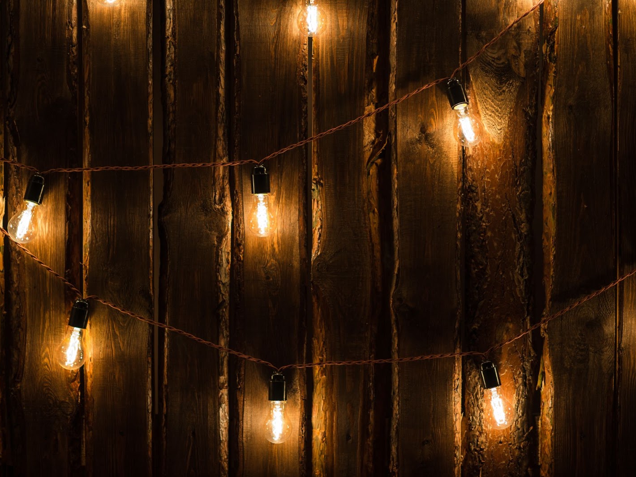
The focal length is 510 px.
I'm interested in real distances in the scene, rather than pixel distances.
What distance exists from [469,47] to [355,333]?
4.50 feet

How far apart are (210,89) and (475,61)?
1189mm

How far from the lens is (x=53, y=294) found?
2301 millimetres

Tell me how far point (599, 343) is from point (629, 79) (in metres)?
1.19

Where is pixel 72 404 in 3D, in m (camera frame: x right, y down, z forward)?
(-1.12, 0.76, 2.32)

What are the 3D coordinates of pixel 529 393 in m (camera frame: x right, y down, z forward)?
(0.95, 0.70, 2.27)

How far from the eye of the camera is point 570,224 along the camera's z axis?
2.24 metres

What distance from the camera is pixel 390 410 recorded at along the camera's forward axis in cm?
230

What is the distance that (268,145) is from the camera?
2.25 m

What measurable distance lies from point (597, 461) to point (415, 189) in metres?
1.48

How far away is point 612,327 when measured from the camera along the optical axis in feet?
7.39

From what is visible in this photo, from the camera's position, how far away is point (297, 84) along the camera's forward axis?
2252 mm

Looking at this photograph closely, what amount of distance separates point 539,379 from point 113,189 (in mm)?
2109

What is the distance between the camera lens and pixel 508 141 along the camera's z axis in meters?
2.24

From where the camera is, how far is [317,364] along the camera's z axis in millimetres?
2258

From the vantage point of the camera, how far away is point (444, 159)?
88.1 inches

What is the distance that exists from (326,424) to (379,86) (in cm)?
156

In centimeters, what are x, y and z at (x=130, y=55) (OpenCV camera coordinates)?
(-84, -82, 227)
